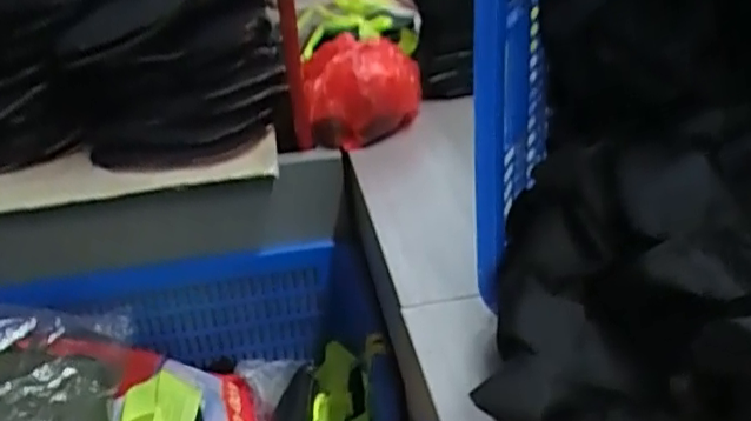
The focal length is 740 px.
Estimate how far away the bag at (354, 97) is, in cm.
114.6
